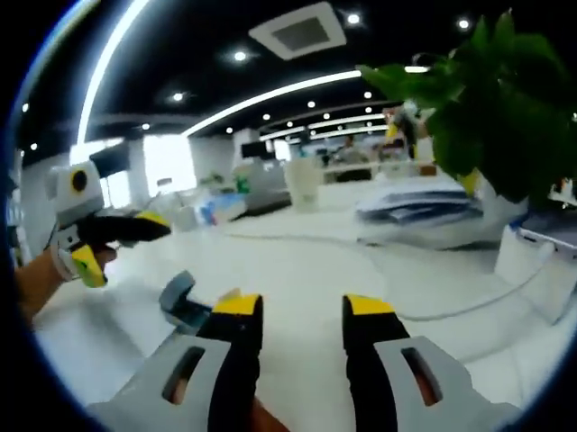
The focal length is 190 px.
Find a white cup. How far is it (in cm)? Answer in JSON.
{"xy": [301, 171], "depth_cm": 43.6}
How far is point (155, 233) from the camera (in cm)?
14.1
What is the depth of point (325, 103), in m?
4.860
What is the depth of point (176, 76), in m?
2.132
